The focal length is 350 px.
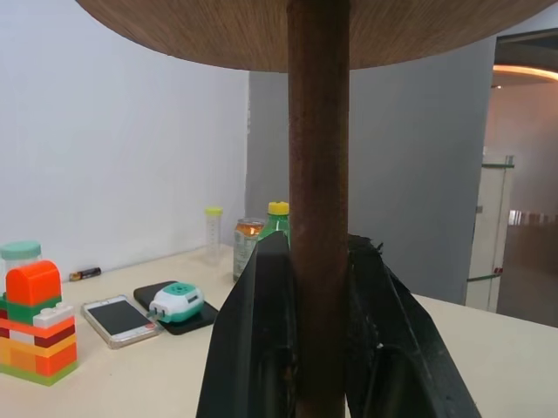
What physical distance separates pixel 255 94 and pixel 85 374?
0.715 metres

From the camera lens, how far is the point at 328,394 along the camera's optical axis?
73 mm

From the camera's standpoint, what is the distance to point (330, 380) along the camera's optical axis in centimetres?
7.3

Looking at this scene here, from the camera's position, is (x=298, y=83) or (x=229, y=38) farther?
(x=229, y=38)

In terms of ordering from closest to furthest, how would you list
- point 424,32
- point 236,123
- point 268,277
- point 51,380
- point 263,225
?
point 268,277
point 424,32
point 51,380
point 263,225
point 236,123

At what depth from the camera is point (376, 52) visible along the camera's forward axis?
115 millimetres

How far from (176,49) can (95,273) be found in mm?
605

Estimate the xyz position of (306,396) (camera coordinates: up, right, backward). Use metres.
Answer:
(-0.040, 0.006, -0.074)

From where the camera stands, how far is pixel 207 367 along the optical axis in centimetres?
5.8

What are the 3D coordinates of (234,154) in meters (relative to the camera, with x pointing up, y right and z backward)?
(0.142, -0.114, -0.871)

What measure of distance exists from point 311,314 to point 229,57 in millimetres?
94

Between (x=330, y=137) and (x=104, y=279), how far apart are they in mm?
637

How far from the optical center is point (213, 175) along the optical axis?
0.824 meters

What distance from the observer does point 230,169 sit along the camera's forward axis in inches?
34.21

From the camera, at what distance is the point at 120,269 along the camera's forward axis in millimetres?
656

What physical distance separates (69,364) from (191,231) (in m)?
0.461

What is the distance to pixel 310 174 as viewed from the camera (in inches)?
2.76

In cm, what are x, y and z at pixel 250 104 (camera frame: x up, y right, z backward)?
(27.5, -7.3, -88.3)

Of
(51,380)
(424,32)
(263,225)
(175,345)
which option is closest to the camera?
(424,32)

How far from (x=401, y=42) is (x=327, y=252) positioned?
77 mm

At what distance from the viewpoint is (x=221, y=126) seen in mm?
827

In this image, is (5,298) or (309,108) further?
(5,298)

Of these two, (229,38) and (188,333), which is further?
(188,333)
